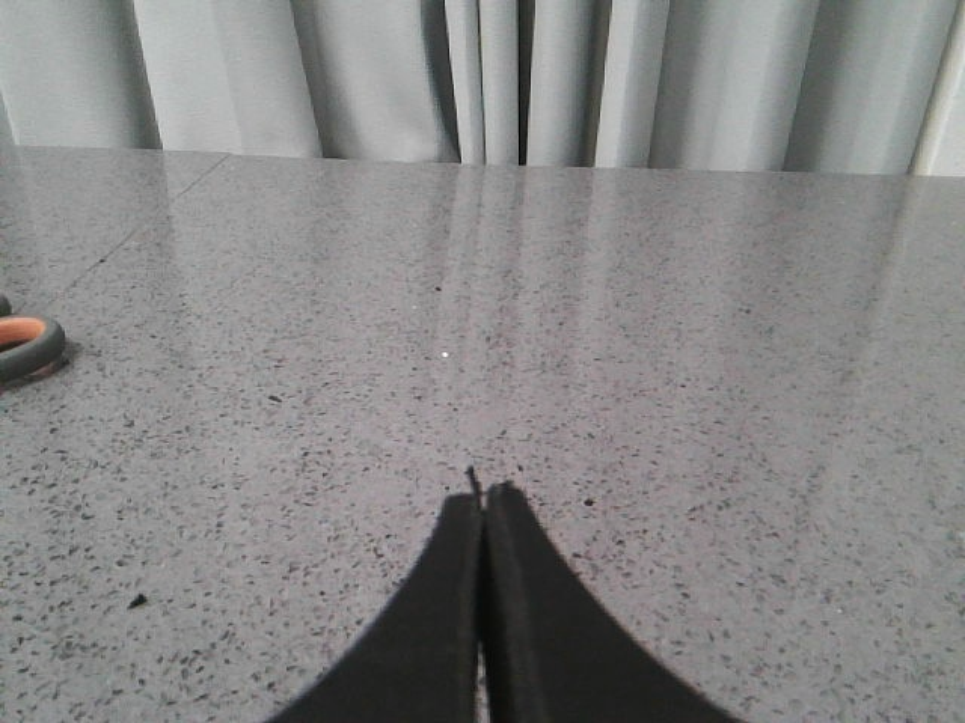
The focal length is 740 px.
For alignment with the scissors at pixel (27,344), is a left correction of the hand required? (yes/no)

yes

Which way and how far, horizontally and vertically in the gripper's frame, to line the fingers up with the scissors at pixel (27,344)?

17.6 cm left; 3.0 cm down

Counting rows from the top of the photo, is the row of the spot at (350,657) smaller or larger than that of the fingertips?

larger

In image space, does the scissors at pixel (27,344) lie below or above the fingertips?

above

